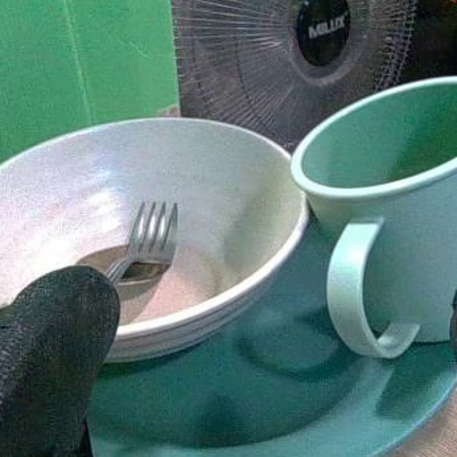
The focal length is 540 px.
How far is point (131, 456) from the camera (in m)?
0.180
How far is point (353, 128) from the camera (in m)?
0.226
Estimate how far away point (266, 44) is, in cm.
60.6
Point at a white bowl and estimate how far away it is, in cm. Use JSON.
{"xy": [64, 201], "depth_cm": 27.3}
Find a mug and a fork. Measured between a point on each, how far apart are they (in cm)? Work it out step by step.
Mug: pixel (441, 178), depth ≈ 16.4 cm
Fork: pixel (151, 245), depth ≈ 27.5 cm
Difference across the image ≈ 10.8 cm
Depth difference = 27.5 − 16.4 = 11.1 cm
Total distance = √(difference across the image² + depth difference²) = √(10.8² + 11.1²) = 15.5 cm
